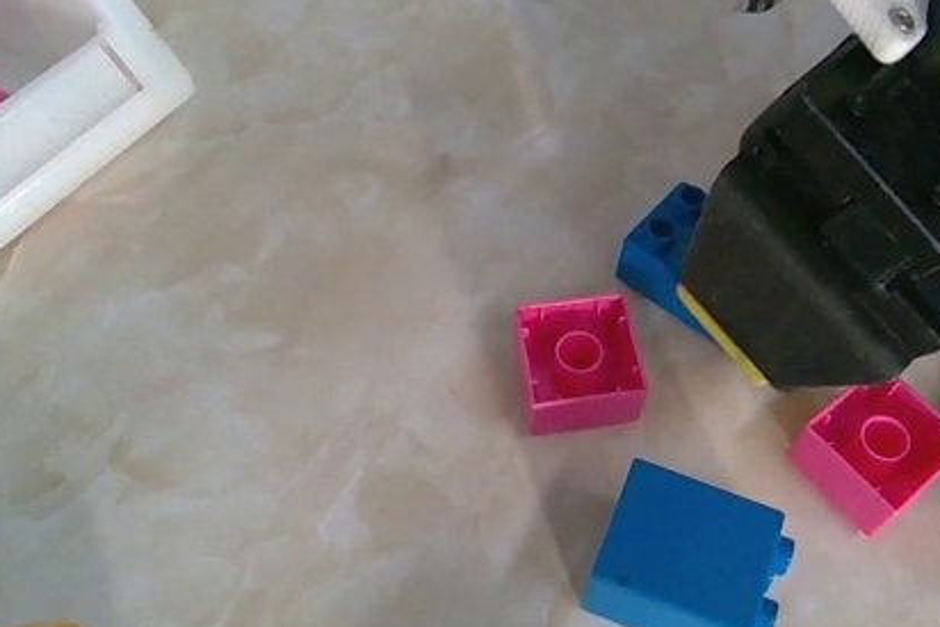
Tell me the distance from the viewpoint to the pink brick at [578, 345]. 24.7 cm
How wide should I open the fingers to get around the pink brick at [578, 345]? 3.2 cm
